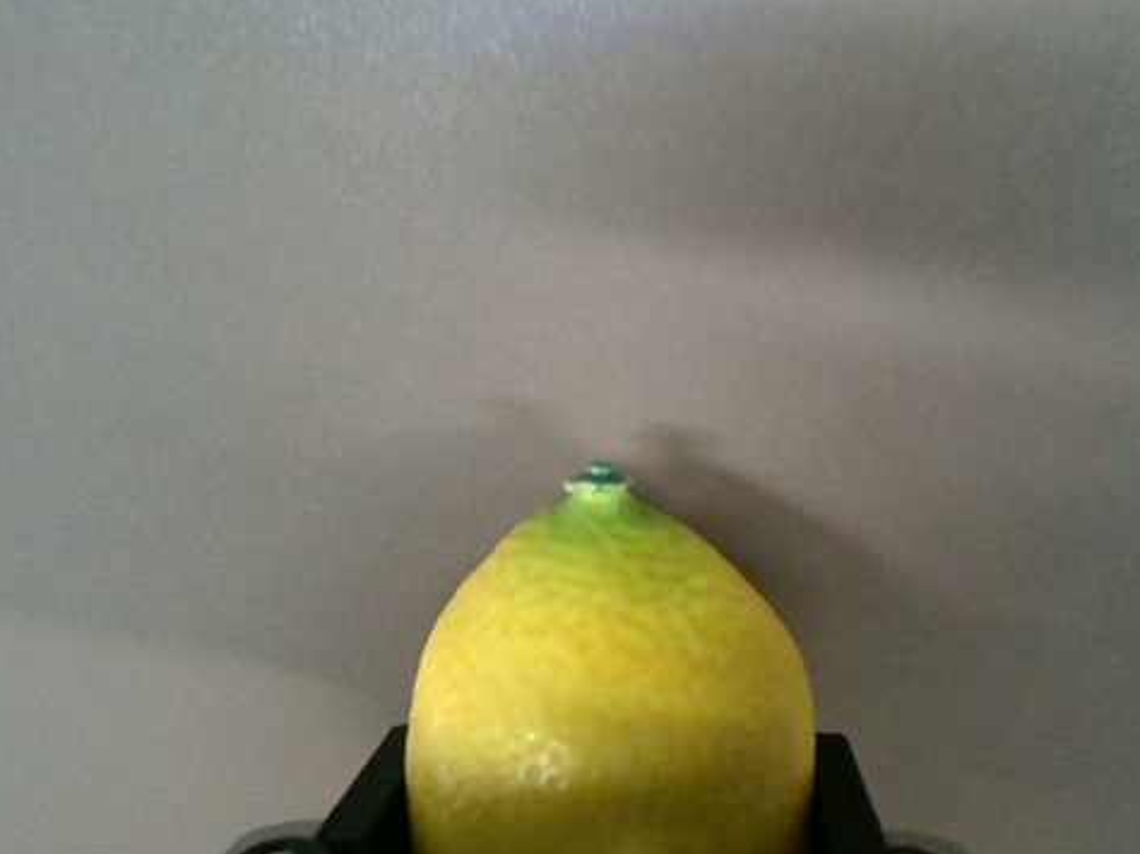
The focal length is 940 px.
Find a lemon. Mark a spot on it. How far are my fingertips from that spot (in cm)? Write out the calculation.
Where the fingertips would meet: at (617, 800), depth ~ 16.4 cm
Lemon: at (612, 720), depth ~ 11.9 cm
Ahead = object depth - fingertip depth = 11.9 - 16.4 = -4.5 cm
Right of the fingertips ~ 0.2 cm
Down from the fingertips ~ -2.8 cm
Total distance = sqrt(ahead**2 + right**2 + down**2) = sqrt((-4.5)**2 + 0.2**2 + (-2.8)**2) = 5.3 cm
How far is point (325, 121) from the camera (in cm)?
14.6
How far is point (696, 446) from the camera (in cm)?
15.9
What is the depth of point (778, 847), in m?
0.126
